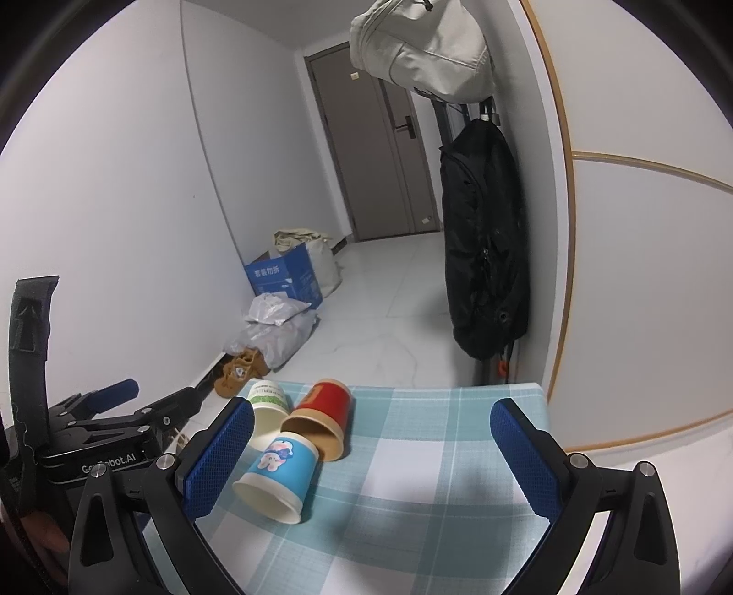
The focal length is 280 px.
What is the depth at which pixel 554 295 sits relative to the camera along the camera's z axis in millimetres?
293

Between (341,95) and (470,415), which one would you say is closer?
(470,415)

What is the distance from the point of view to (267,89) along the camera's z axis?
140.1 cm

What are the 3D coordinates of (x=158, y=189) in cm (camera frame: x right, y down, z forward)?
(-89.8, -53.0, 84.6)

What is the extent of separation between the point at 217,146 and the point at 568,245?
5.155 feet

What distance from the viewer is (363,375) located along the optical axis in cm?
104.0

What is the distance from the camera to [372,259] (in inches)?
81.03

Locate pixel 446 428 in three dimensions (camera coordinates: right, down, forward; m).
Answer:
(0.079, 0.120, 0.279)

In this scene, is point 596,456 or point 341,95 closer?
point 596,456

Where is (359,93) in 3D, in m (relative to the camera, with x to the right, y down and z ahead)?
(-0.108, -1.844, 1.813)

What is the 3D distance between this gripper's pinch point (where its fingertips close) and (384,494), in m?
0.166

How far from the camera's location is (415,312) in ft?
4.349

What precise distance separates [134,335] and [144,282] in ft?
0.680

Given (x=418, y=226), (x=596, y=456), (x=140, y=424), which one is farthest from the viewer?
(x=418, y=226)

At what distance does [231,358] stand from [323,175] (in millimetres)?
1736

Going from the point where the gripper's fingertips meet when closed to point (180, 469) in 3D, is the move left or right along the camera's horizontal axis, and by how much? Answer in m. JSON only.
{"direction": "left", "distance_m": 0.055}

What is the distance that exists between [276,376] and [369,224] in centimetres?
178.6

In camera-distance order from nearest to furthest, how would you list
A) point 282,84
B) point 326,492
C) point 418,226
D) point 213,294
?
point 326,492 → point 213,294 → point 282,84 → point 418,226

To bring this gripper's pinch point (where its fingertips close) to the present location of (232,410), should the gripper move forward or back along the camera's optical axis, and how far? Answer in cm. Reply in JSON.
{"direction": "back", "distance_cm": 4.2}

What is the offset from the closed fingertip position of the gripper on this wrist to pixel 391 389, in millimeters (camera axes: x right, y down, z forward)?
(23, 56, 222)

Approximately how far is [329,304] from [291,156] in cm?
116.0

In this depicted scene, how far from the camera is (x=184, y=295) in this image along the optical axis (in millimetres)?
1023

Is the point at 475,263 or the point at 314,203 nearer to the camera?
the point at 475,263

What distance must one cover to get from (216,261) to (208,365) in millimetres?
491

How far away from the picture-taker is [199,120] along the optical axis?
0.965 meters

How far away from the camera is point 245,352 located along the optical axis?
3.764 ft

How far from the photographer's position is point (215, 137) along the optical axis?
1090mm
